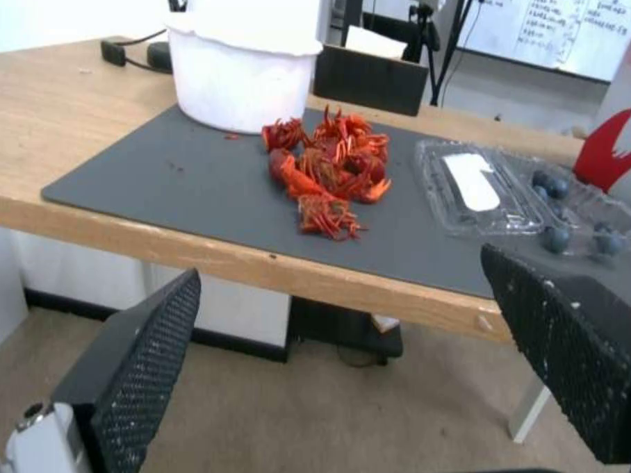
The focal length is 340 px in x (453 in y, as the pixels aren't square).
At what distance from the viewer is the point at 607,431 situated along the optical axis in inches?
2.70

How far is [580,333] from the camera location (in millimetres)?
73

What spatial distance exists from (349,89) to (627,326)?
665mm

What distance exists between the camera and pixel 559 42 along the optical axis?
2.398 m

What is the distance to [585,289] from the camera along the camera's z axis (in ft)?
0.273

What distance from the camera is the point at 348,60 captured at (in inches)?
26.31

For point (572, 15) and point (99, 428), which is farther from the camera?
point (572, 15)

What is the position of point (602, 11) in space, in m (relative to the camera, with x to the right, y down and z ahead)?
(1.970, -1.161, 2.317)

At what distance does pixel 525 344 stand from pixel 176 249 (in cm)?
23.0

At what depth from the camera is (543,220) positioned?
353mm

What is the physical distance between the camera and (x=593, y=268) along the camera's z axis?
1.108ft

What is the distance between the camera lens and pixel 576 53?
2426mm

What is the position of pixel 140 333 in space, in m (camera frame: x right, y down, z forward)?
(-0.045, 0.019, 0.086)

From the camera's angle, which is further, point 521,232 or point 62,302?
point 62,302

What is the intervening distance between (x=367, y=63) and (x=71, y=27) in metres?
0.746

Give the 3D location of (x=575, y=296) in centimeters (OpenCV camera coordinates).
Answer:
(6.2, 1.1, 8.1)

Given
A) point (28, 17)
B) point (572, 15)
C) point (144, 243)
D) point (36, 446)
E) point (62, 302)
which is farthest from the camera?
point (572, 15)

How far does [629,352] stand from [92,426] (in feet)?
0.351

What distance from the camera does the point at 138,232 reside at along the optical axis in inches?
9.99

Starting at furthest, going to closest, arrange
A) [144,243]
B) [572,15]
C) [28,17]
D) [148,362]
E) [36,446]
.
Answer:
[572,15] → [28,17] → [144,243] → [148,362] → [36,446]

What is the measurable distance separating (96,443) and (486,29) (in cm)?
287.7

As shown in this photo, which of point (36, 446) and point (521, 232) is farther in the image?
point (521, 232)
